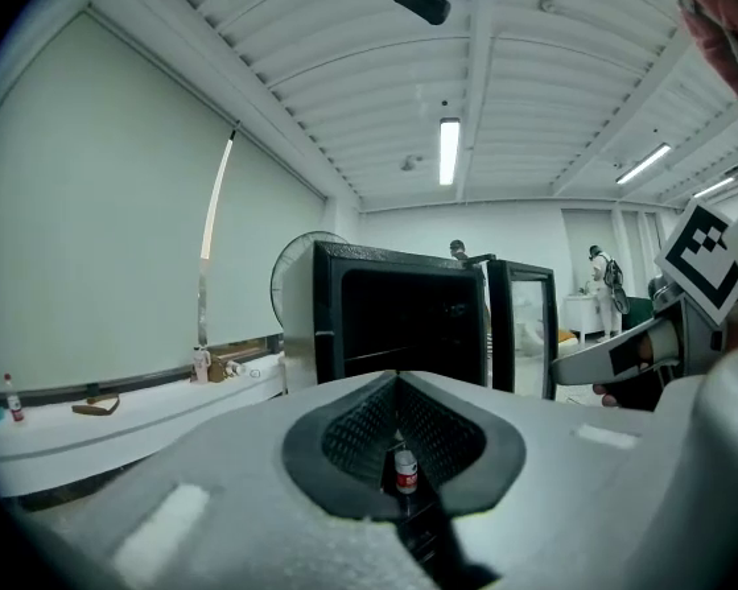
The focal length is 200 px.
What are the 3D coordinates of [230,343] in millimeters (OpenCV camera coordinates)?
(-1257, 456, 1646)

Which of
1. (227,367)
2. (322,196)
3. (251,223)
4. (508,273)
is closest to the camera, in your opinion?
(508,273)

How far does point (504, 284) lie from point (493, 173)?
3347mm

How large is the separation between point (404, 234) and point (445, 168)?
5.467 feet

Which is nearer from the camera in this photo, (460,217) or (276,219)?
(276,219)

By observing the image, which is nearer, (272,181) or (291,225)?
(272,181)

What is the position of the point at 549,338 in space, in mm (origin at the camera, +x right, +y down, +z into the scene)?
(597, 161, 511)

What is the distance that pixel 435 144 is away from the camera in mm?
2059

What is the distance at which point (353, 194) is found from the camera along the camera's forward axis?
3387 millimetres

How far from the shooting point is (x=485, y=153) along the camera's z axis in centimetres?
208.7

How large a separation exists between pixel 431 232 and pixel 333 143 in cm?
226.8

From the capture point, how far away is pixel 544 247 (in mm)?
2801

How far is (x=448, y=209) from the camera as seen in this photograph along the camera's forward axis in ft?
11.114

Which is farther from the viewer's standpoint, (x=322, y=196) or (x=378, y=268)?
(x=322, y=196)

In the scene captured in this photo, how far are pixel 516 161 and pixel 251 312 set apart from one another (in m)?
3.950

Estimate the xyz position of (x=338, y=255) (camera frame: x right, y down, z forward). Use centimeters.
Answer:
(-3.8, -4.8, 24.1)

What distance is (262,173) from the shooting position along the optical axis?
1792 millimetres

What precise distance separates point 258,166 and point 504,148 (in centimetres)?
305.5

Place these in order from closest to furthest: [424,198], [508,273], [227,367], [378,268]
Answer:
[378,268]
[508,273]
[227,367]
[424,198]

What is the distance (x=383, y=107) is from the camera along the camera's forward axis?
156.0 cm

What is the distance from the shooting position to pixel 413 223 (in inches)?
141.62

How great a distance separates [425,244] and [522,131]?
2376mm

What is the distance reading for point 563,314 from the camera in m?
2.584
